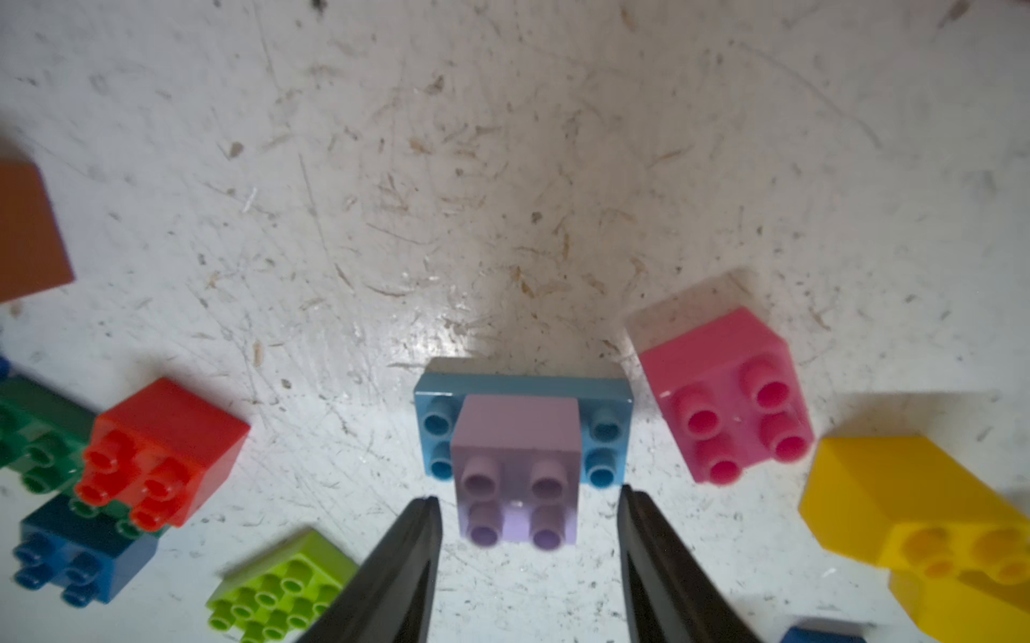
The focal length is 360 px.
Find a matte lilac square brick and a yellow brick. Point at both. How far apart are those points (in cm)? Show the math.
Matte lilac square brick: pixel (516, 445), depth ≈ 8.7 cm
Yellow brick: pixel (896, 507), depth ≈ 9.2 cm
Difference across the image ≈ 9.9 cm
Depth difference = 9.2 - 8.7 = 0.5 cm
Straight-line distance = √(difference across the image² + depth difference²) = √(9.9² + 0.5²) = 9.9 cm
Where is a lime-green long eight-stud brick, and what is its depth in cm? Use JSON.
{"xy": [270, 599], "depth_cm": 14.2}
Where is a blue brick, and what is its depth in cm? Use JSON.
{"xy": [441, 389], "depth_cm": 10.4}
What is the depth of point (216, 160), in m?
0.094
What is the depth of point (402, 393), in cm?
11.8
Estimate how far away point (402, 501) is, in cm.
13.6
